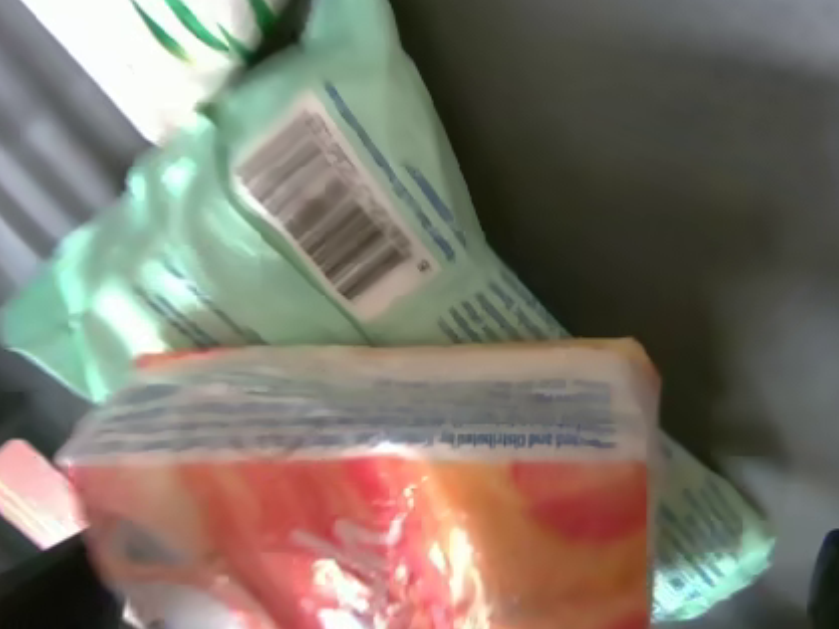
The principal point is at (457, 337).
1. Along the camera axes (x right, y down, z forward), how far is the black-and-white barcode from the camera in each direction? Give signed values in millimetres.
(-22, -22, 88)
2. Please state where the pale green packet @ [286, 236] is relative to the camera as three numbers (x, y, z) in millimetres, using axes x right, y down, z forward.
(-24, -14, 91)
